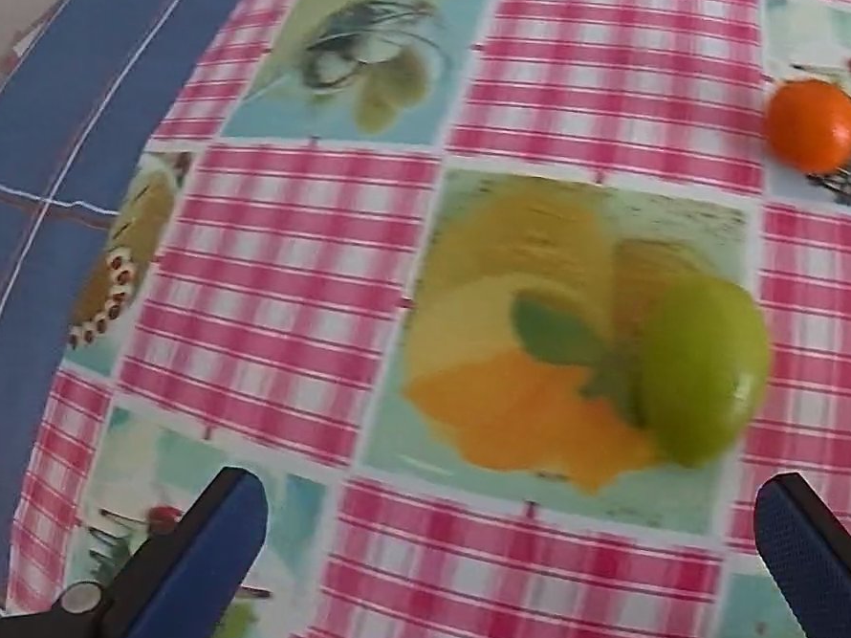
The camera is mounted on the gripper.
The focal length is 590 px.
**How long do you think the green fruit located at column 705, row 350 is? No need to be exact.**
5 centimeters

